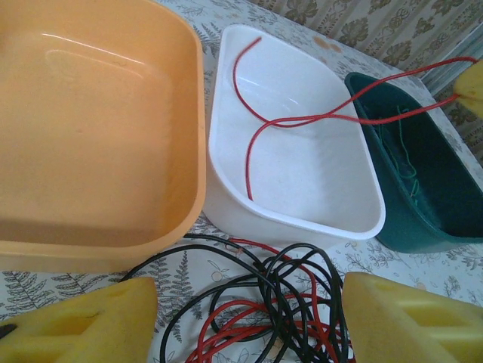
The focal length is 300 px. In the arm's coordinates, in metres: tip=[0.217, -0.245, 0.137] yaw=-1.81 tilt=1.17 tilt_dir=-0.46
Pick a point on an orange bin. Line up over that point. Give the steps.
Orange bin: pixel (103, 164)
Where the gripper would land: (158, 346)
Gap right in the picture ≈ -0.064 m
Gap up in the picture ≈ 0.120 m
Picture right, in the arm's axes = (cos(yaw), sin(yaw)) = (cos(-1.81), sin(-1.81)) = (-0.237, -0.972)
Picture up, in the arm's axes = (-sin(yaw), cos(yaw)) = (0.972, -0.237)
Move = gap right · picture right + gap up · picture up = -0.064 · (-0.237, -0.972) + 0.120 · (0.972, -0.237) = (0.132, 0.034) m
New position = tip + move = (0.217, -0.245) + (0.132, 0.034) = (0.349, -0.211) m
Distance to move = √(0.132² + 0.034²) = 0.136 m
Lined up already (within 0.02 m)? 0.136 ≥ 0.02, so no
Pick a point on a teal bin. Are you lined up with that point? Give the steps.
Teal bin: pixel (433, 198)
Where the gripper would land: (158, 346)
Gap right in the picture ≈ 0.338 m
Gap up in the picture ≈ 0.199 m
Picture right, in the arm's axes = (cos(yaw), sin(yaw)) = (cos(-1.81), sin(-1.81)) = (-0.237, -0.972)
Picture up, in the arm's axes = (-sin(yaw), cos(yaw)) = (0.972, -0.237)
Move = gap right · picture right + gap up · picture up = 0.338 · (-0.237, -0.972) + 0.199 · (0.972, -0.237) = (0.113, -0.376) m
New position = tip + move = (0.217, -0.245) + (0.113, -0.376) = (0.330, -0.621) m
Distance to move = √(0.113² + (-0.376)²) = 0.393 m
Lined up (within 0.02 m)? 0.393 ≥ 0.02, so no
